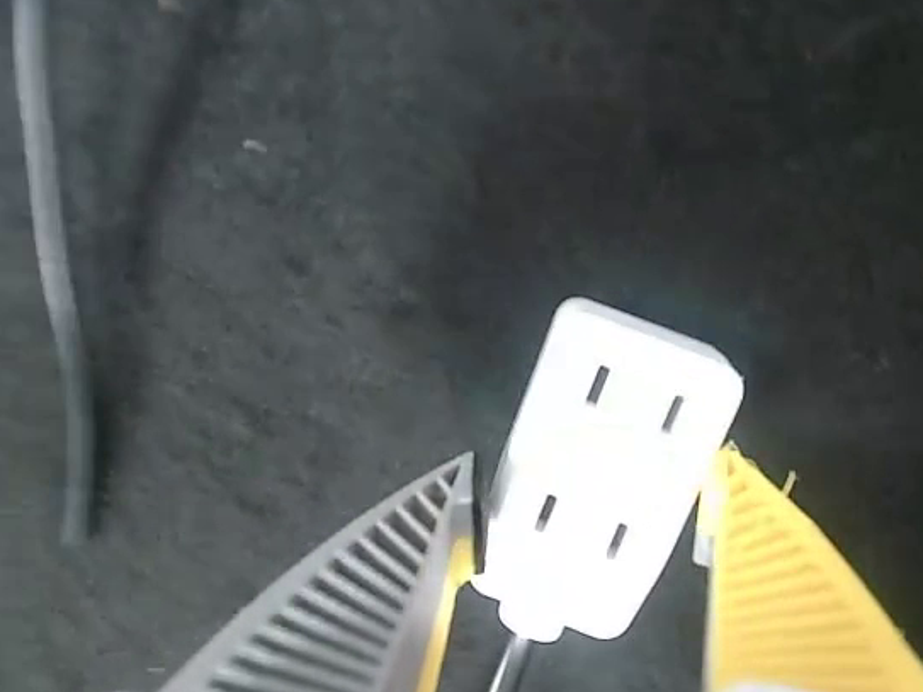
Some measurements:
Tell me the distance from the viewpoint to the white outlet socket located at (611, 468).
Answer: It's 12 centimetres away.
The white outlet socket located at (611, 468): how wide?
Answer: Close to 3 centimetres.
